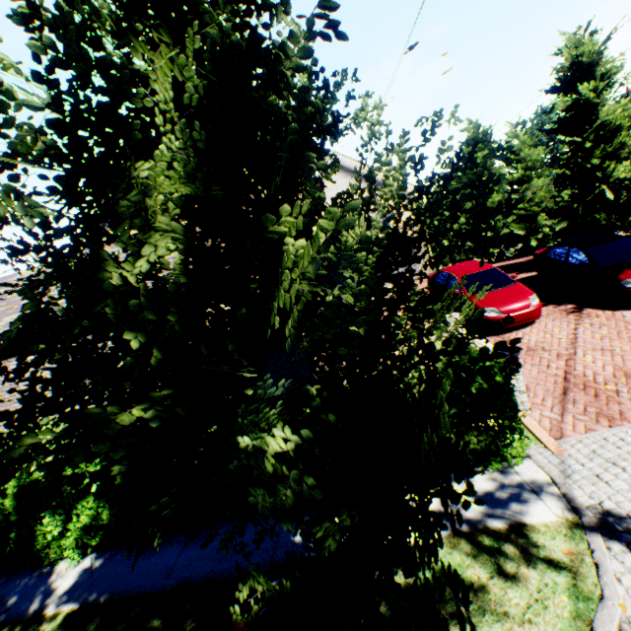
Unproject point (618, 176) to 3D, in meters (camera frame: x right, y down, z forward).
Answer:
(14.79, -6.76, 15.39)

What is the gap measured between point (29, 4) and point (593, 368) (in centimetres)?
965

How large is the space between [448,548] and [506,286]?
8.55 metres

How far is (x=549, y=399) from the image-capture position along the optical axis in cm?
653

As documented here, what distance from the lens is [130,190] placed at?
170 cm

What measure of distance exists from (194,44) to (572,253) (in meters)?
13.1

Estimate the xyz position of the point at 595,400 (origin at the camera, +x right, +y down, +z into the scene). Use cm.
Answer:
(547, 166, 615)

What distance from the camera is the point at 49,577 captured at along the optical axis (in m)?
5.74

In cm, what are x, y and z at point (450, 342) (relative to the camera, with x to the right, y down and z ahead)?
(61, 12, 143)

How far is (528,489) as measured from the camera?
182 inches

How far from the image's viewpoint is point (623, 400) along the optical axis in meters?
5.96

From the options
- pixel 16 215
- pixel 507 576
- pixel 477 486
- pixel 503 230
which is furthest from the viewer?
pixel 503 230

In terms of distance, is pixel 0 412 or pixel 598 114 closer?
pixel 0 412

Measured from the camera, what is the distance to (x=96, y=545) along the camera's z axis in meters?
6.23

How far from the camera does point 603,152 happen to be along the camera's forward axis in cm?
1495

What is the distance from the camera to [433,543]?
98cm

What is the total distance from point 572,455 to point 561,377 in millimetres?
2553

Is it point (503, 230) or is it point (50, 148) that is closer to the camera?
point (50, 148)

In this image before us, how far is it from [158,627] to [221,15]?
21.2 ft

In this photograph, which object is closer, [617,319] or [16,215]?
[16,215]

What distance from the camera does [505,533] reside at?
4074mm

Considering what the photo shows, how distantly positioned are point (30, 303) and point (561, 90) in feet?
73.5

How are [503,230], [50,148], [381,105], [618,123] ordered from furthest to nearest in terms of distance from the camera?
[503,230]
[618,123]
[381,105]
[50,148]
